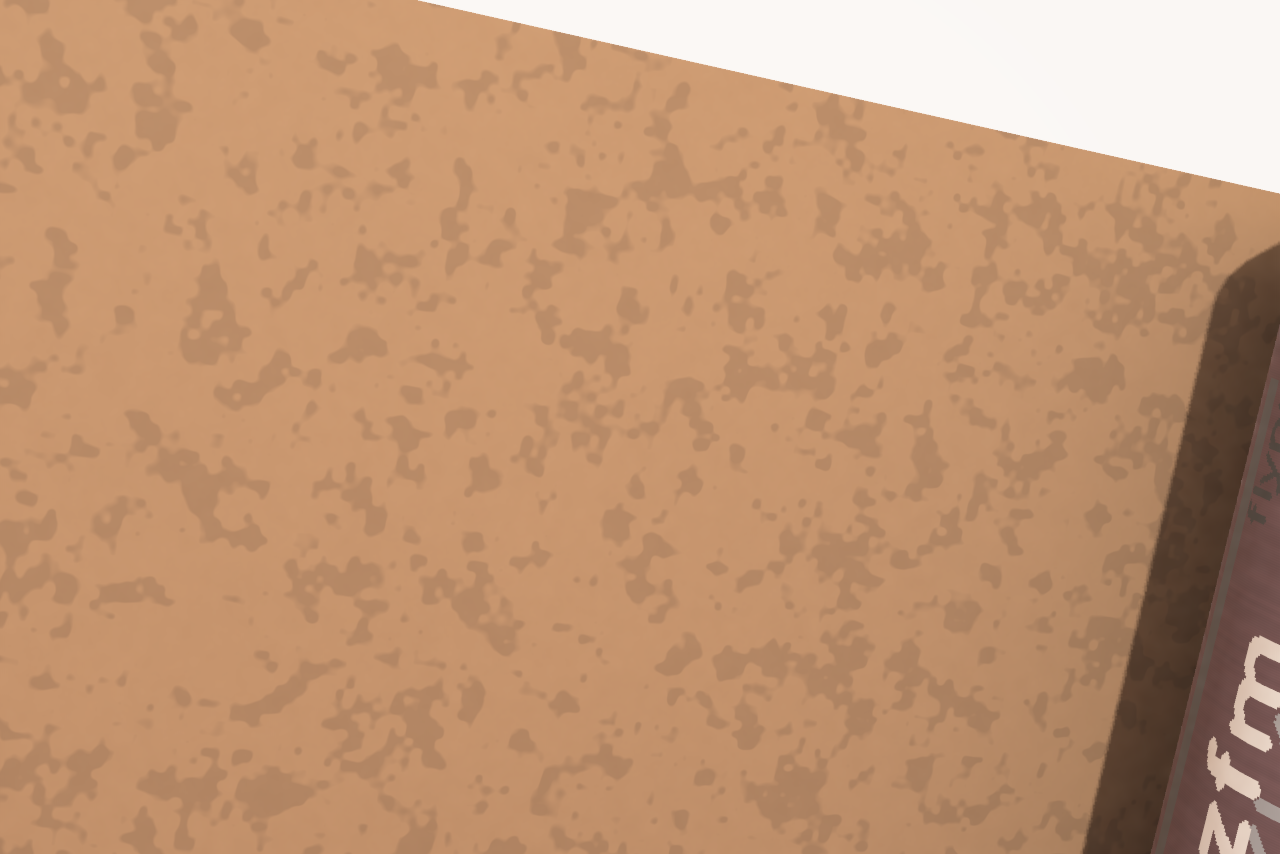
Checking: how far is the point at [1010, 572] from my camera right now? 23.5 centimeters
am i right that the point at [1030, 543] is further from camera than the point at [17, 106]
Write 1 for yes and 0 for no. 1
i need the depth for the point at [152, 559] 20.4 centimeters
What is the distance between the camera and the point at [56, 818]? 20.6 centimeters
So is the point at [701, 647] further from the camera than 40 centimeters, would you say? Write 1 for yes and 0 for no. 0
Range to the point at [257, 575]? 20.7 centimeters
